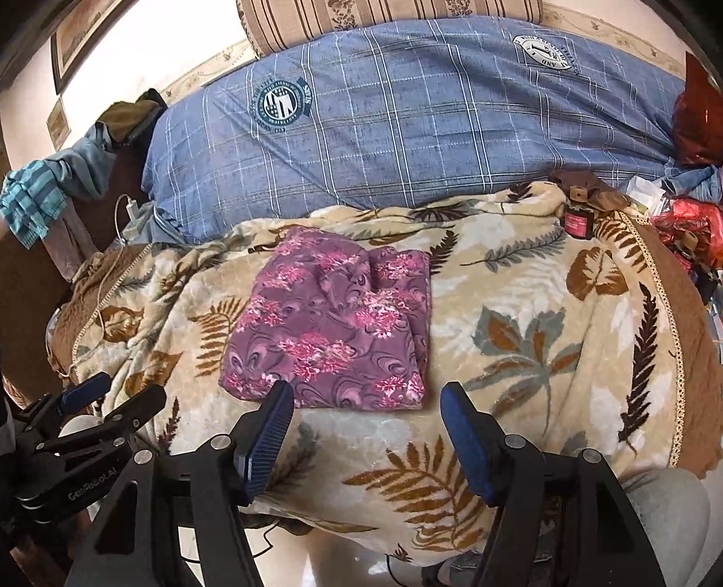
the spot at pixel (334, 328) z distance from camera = 27.8 centimetres
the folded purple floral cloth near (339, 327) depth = 27.8 centimetres
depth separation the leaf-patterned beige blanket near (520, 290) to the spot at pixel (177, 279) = 20.3 centimetres
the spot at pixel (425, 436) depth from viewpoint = 23.7 centimetres
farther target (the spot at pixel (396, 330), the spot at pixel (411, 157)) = The spot at pixel (411, 157)
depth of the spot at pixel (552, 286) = 30.3 centimetres
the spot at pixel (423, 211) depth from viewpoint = 48.9 centimetres
